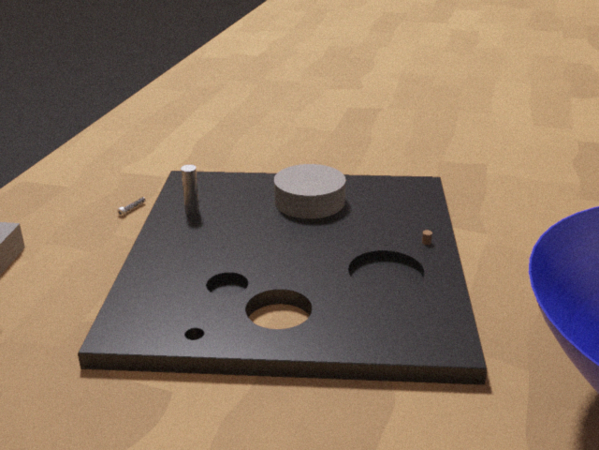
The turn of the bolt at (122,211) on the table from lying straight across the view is 57 degrees.
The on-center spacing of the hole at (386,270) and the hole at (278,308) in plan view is 7.3 centimeters.
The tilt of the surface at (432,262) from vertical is 90 degrees.
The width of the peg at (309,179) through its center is 4.9 centimeters.
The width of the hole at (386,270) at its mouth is 4.5 centimeters.
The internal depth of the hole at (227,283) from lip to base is 0.7 centimeters.
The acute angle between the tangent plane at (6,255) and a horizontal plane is 90 degrees.
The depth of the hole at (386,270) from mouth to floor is 0.6 centimeters.
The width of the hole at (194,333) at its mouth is 1.0 centimeters.
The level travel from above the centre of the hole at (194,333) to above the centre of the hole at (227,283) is 4.8 centimeters.
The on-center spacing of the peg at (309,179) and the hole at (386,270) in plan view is 9.9 centimeters.
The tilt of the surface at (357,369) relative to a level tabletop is 90 degrees.
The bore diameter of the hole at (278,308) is 3.7 centimeters.
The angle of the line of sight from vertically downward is 60 degrees.
